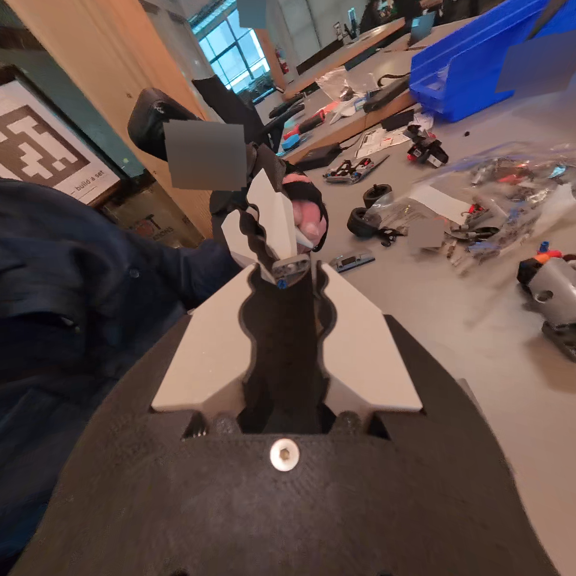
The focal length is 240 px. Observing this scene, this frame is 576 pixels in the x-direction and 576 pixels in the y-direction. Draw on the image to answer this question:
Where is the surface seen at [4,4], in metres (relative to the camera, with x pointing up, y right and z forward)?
(2.375, -2.375, 2.026)

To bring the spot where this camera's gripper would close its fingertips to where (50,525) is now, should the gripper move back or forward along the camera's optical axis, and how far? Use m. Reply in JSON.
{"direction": "back", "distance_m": 0.109}

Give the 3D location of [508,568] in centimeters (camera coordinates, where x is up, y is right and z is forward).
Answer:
(-4.3, 3.4, 3.7)

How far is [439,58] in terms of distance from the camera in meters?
0.532

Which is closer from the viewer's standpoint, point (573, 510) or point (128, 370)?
point (573, 510)

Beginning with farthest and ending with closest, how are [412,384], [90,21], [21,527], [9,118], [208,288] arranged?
[9,118], [90,21], [208,288], [21,527], [412,384]

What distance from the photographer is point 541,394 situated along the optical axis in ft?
0.517

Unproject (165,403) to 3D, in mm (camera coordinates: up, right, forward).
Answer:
(-30, -32, 62)

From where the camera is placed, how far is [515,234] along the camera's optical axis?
21.6 cm

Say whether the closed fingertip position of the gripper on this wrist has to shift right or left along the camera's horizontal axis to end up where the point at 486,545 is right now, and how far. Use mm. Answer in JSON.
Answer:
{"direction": "right", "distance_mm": 31}

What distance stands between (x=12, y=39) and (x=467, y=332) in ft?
12.698

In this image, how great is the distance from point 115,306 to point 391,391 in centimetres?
32.4

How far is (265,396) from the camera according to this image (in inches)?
8.92

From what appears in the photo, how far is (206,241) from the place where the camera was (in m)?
0.439

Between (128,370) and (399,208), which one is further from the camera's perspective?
(399,208)

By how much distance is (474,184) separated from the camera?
31.9cm

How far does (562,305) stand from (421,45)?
131.0 cm

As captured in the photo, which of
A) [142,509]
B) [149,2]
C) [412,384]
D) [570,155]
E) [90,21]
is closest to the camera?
[142,509]

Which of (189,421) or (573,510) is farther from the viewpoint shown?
(573,510)

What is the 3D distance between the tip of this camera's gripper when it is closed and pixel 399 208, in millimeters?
229

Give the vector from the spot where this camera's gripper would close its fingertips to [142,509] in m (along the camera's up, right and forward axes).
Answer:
(-0.053, -0.026, -0.110)

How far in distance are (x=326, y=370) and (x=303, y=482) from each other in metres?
0.030

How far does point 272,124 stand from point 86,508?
136.0cm

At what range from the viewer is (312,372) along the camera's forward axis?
22.2cm

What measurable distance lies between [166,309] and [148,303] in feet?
0.107

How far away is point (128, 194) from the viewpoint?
2.540 m

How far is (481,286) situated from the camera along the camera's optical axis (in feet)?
0.736
